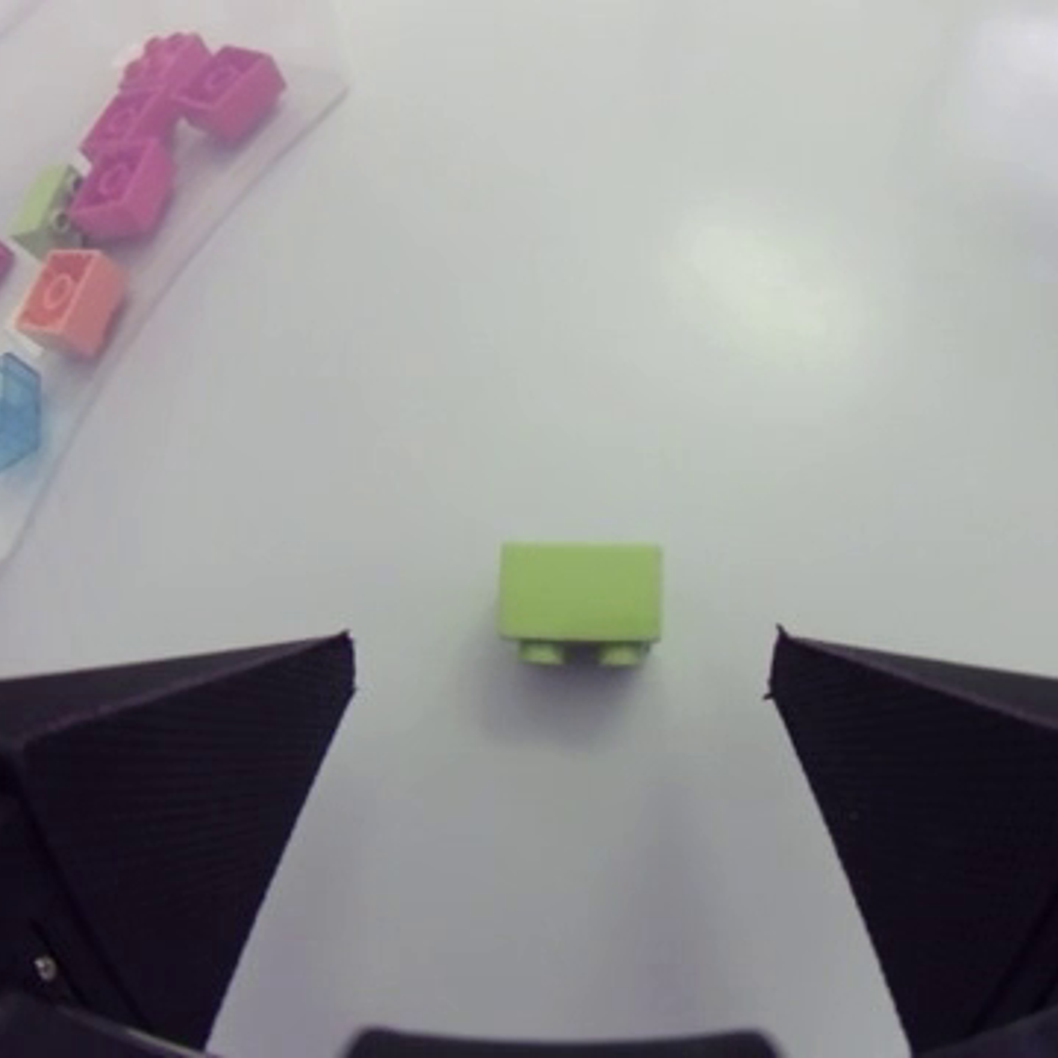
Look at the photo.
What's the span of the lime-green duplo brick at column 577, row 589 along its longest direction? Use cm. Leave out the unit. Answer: 3.1
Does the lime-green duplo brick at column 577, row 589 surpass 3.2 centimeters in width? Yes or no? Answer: No
